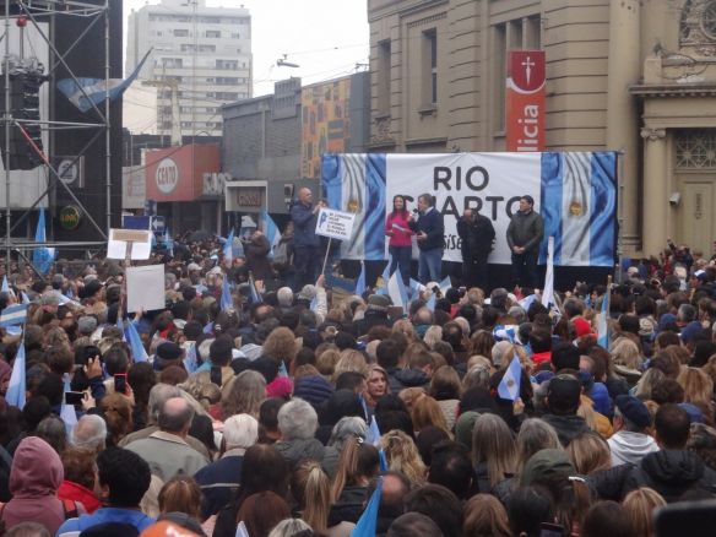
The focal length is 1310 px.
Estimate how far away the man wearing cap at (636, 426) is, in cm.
689.8
